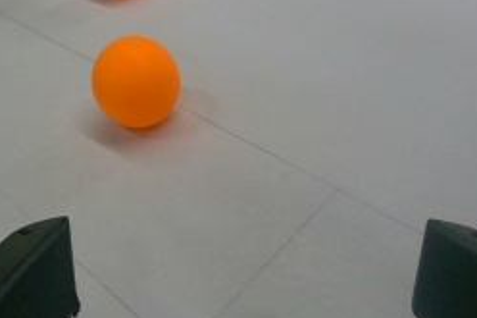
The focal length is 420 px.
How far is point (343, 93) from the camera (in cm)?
21.2
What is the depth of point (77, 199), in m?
0.177
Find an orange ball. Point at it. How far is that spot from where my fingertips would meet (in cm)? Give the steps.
Where the fingertips would meet: at (238, 243), depth ≈ 11.2 cm
Orange ball: at (135, 76), depth ≈ 17.5 cm
Ahead = object depth - fingertip depth = 17.5 - 11.2 = 6.3 cm
Right of the fingertips ≈ -3.8 cm
Down from the fingertips ≈ -6.6 cm
Straight-line distance = √(ahead² + right² + down²) = √(6.3² + (-3.8)² + (-6.6)²) = 9.9 cm
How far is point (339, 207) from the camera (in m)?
0.166
